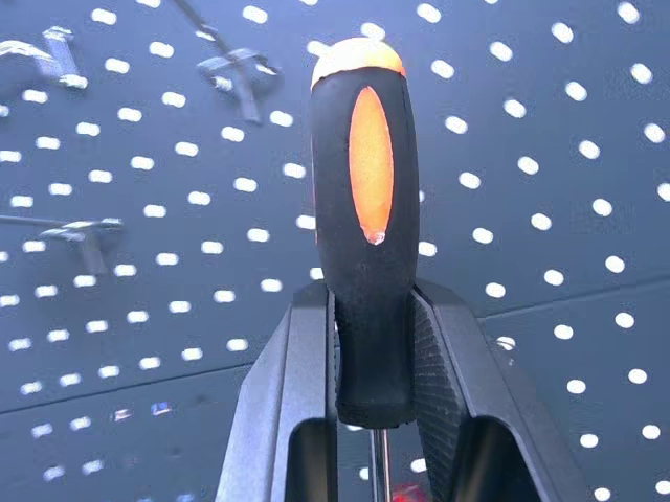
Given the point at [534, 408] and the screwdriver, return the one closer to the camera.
point at [534, 408]

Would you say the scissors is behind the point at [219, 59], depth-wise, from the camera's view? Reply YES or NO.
Scissors not found.

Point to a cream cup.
Not found.

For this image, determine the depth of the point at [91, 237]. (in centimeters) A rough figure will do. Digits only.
20

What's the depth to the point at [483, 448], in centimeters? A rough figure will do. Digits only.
6

